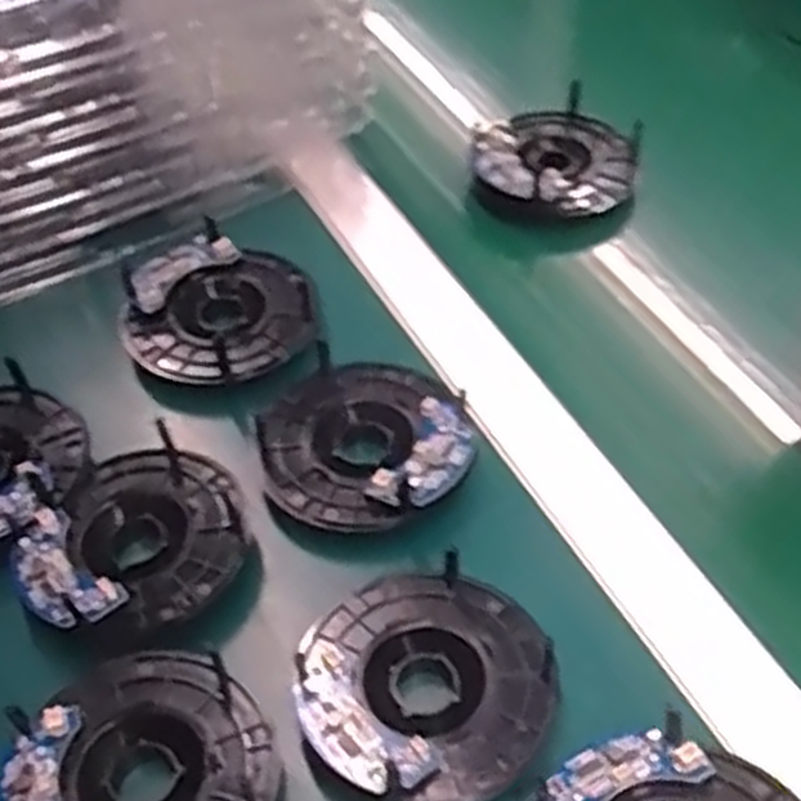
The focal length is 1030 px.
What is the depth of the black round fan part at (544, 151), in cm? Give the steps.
Endpoints: (469, 151), (640, 151)
Real span ≈ 10.5 cm
Span in the image = 640 - 469 = 171 px
Distance from the camera = focal length × real span / span in the image = 1030 × 10.5 / 171 = 63.2 cm
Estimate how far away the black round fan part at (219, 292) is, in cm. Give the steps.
Endpoints: (121, 312), (318, 312)
Real span ≈ 10.3 cm
Span in the image = 318 - 121 = 197 px
Distance from the camera = focal length × real span / span in the image = 1030 × 10.3 / 197 = 53.9 cm
